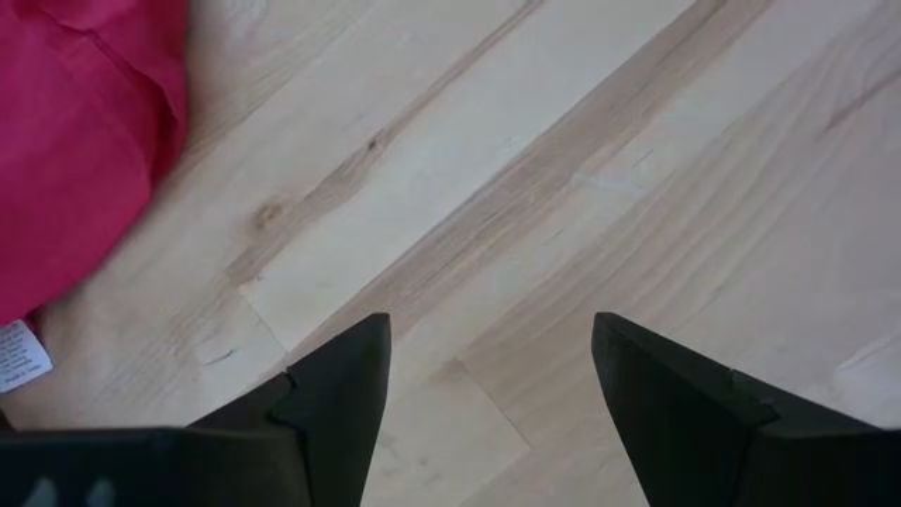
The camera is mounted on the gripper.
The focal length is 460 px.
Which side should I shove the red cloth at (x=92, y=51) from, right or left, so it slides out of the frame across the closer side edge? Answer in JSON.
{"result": "right"}
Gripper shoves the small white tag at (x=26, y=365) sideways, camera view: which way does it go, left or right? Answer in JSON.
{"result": "left"}
